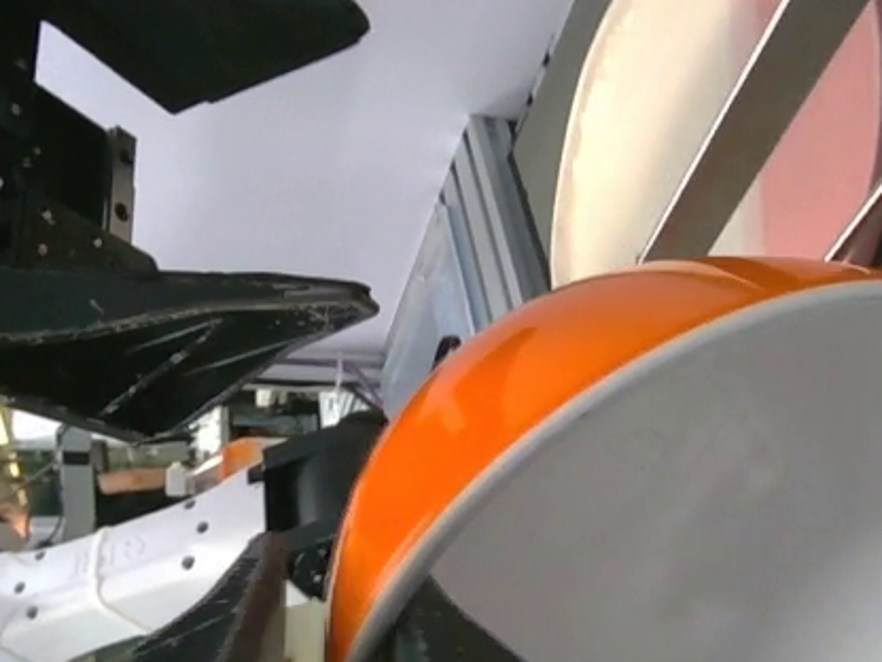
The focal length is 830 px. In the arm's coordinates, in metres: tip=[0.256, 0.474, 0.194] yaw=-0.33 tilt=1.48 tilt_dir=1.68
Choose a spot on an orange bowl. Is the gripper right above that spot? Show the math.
Orange bowl: at (715, 484)
Spot straight below the gripper: (518, 552)
Gap right in the image ≈ 0.006 m
Gap up in the image ≈ 0.014 m
Image right, in the arm's axes = (cos(yaw), sin(yaw)) = (cos(-0.33), sin(-0.33)) = (0.946, -0.324)
Image up, in the arm's axes = (-sin(yaw), cos(yaw)) = (0.324, 0.946)
Move = gap right × image right + gap up × image up = 0.006 × (0.946, -0.324) + 0.014 × (0.324, 0.946) = (0.010, 0.011) m
Target = tip + move = (0.256, 0.474) + (0.010, 0.011) = (0.266, 0.485) m
Distance to move = √(0.010² + 0.011²) = 0.015 m
Lined up (within 0.02 m)? 0.015 < 0.02, so yes
